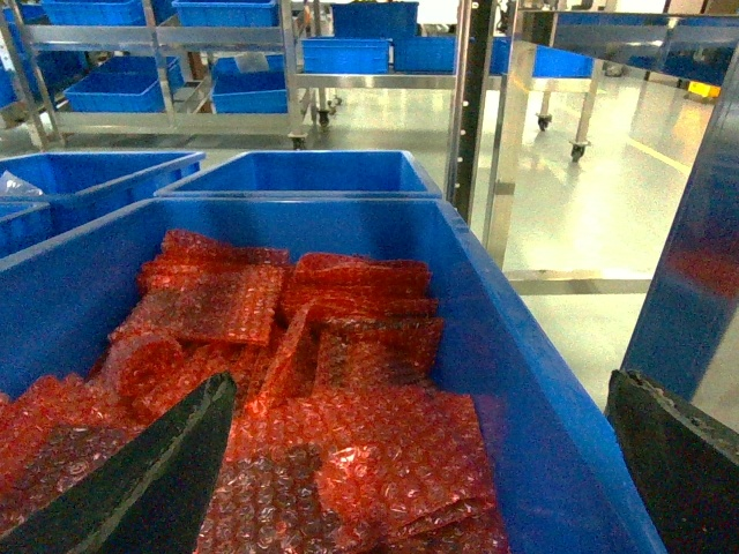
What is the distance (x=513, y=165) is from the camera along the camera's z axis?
0.790 meters

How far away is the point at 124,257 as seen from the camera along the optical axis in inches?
17.53

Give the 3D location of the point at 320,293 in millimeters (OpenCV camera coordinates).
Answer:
(-54, 8, 438)

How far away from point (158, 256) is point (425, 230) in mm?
289

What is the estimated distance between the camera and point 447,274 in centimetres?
40.7

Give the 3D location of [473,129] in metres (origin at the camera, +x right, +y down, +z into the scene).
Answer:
(0.160, -0.259, 0.772)

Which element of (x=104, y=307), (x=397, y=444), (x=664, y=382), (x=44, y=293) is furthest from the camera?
(x=104, y=307)

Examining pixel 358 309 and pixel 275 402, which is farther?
pixel 358 309

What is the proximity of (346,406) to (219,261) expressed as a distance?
0.265 meters

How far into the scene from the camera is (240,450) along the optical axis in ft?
0.831

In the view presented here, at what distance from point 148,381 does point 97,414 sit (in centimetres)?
3.9

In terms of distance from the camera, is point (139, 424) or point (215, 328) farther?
point (215, 328)

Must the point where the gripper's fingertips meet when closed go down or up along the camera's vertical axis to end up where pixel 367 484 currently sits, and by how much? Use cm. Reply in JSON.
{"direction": "down", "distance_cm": 7.8}

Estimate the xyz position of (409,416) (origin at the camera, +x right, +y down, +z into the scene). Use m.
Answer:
(0.019, 0.079, 0.279)

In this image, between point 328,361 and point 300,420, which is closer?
point 300,420

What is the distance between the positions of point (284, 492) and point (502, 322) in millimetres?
141

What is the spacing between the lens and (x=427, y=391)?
0.996 ft

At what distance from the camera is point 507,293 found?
0.278 m

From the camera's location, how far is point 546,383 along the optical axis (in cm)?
19.2

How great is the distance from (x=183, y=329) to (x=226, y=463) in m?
0.171

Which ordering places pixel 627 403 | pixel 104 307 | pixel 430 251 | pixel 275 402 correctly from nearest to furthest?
pixel 627 403 < pixel 275 402 < pixel 104 307 < pixel 430 251

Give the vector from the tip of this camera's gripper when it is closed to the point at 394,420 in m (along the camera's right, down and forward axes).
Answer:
(0.001, 0.058, 0.173)

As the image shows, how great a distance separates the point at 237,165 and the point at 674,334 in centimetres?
78.4

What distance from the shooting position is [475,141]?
78.3cm

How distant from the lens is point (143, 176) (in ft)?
2.290

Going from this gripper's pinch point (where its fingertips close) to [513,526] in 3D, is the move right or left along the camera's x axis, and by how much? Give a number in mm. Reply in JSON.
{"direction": "right", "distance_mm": 54}

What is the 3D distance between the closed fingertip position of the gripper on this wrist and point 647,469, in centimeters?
4.6
